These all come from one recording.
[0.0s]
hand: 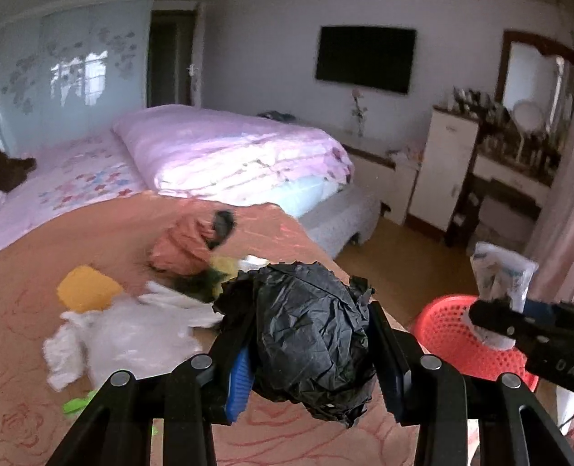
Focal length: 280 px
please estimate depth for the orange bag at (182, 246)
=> 281 mm.
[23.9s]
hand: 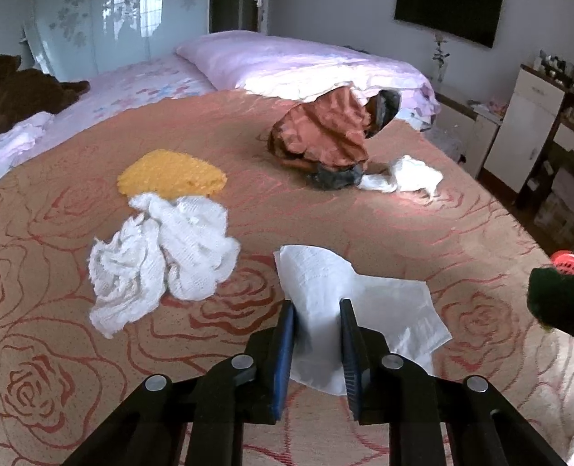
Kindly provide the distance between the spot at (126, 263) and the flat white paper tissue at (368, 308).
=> 112 mm.
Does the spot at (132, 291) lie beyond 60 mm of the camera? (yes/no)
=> Yes.
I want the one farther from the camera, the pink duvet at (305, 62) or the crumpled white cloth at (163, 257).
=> The pink duvet.
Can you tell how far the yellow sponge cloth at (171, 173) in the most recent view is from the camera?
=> 189 mm.
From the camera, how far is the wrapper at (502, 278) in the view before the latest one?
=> 138 mm.
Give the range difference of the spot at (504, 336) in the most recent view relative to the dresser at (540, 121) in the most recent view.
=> -772 mm.
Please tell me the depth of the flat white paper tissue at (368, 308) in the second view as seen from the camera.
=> 122 mm.
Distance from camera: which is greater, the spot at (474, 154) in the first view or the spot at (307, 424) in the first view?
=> The spot at (474, 154) in the first view.
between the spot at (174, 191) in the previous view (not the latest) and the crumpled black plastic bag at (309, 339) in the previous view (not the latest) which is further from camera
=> The spot at (174, 191) in the previous view (not the latest).
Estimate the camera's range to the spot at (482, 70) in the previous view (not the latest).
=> 1254 mm.
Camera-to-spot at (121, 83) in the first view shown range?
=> 2710 mm.
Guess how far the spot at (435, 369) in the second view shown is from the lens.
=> 116 mm.
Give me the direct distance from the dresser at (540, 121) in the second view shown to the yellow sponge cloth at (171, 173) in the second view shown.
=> 1630 mm.
